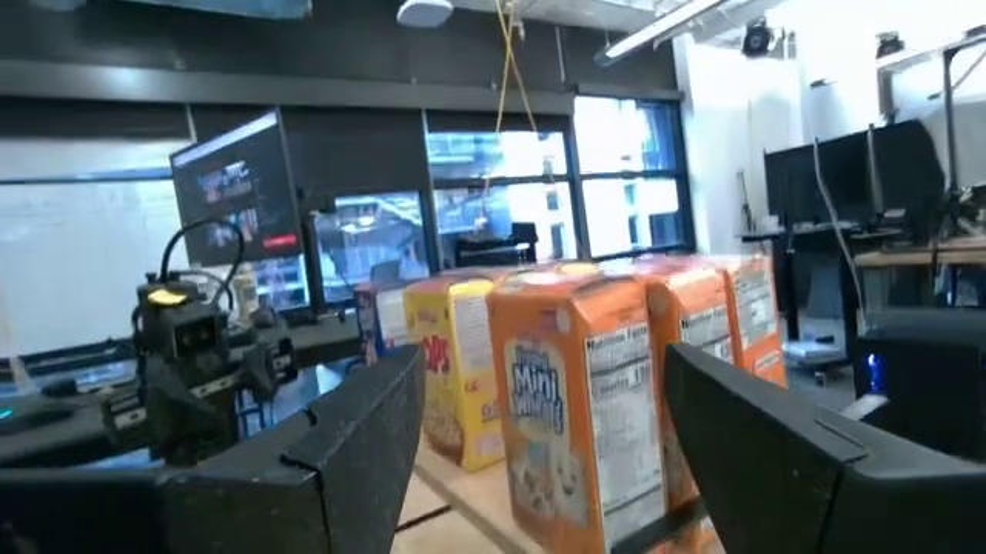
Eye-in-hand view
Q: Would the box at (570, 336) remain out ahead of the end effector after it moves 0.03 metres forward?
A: yes
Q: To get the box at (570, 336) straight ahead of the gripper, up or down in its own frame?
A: down
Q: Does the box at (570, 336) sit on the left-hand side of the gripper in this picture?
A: no
